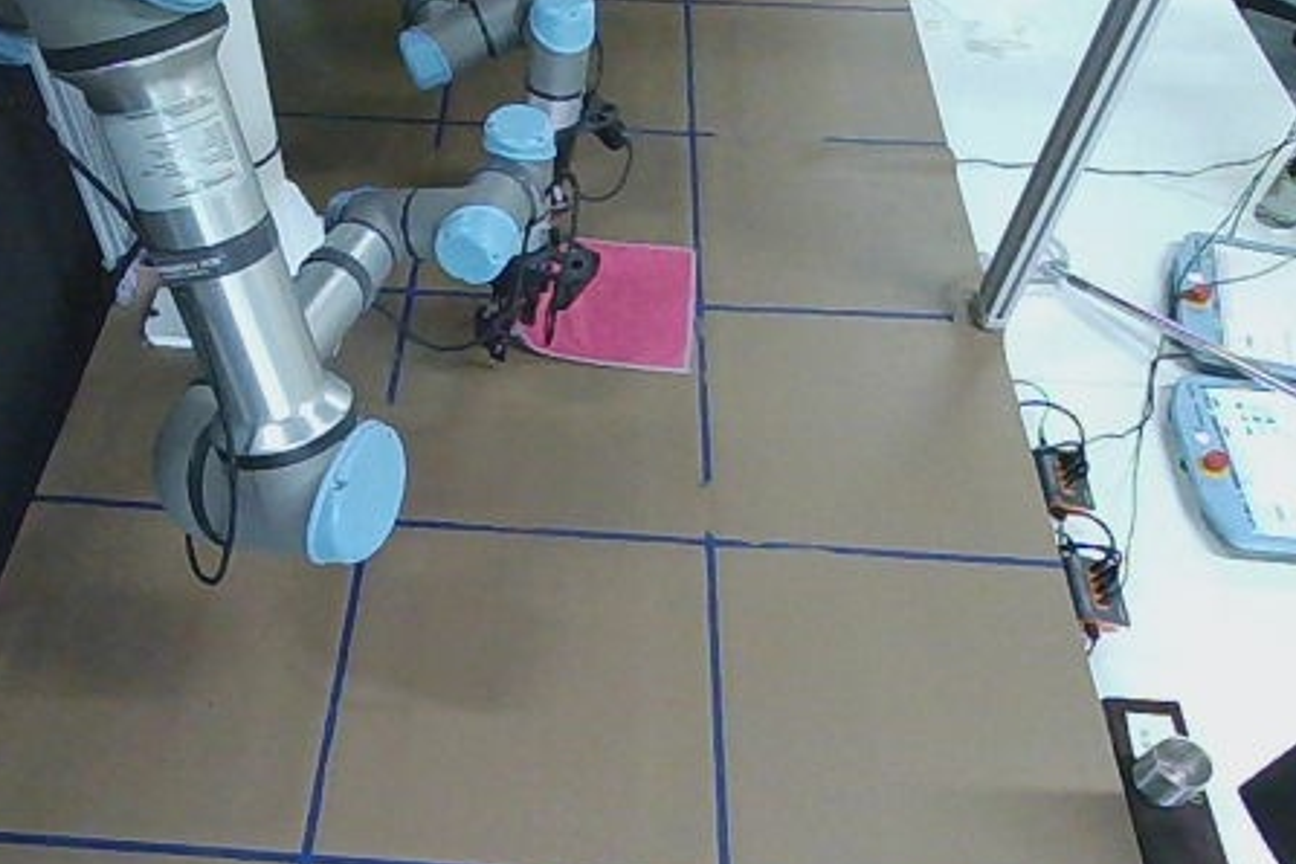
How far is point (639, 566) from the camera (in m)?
1.22
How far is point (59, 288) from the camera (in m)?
1.52
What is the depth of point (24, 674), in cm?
113.0
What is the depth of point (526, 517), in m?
1.26
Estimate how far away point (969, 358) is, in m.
1.40
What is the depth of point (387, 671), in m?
1.14
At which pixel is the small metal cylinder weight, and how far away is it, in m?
(1178, 769), 1.087 m
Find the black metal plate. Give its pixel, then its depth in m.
(1184, 850), 1.063 m
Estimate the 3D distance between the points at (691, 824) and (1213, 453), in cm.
91.6
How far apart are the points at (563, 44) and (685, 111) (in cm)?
51.7
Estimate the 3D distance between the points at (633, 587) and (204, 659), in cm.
47.7
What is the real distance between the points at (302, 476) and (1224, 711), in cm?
109.0
